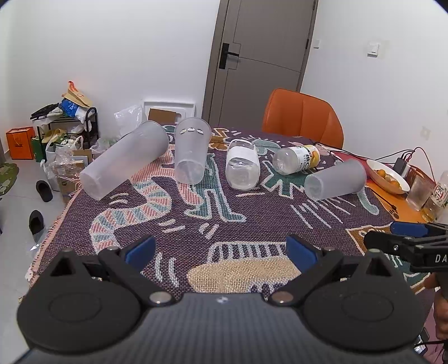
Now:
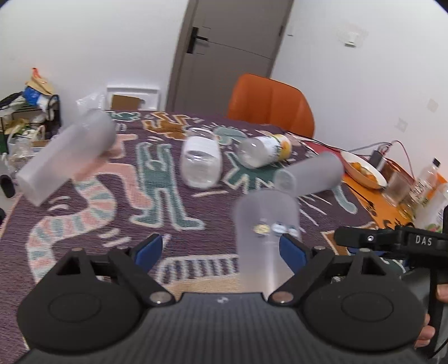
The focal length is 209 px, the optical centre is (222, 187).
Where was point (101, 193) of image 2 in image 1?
[157, 192]
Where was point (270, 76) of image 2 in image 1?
[300, 88]
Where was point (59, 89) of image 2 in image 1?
[96, 102]
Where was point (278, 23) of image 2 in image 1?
[304, 36]
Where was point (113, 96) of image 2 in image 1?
[150, 109]
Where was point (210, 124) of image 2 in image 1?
[247, 137]
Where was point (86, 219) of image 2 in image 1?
[145, 211]
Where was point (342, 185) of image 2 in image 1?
[366, 189]
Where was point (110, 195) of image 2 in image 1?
[165, 193]
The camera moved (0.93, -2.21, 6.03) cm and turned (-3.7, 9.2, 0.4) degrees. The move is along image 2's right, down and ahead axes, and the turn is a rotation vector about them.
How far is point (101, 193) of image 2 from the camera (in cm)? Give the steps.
Match in image 1: (157, 192)
Lens distortion: too large to triangulate
Depth ≈ 26.7 cm
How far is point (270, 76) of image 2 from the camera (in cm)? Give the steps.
Match in image 1: (300, 88)
Lens distortion: too large to triangulate
Depth ≈ 171.9 cm
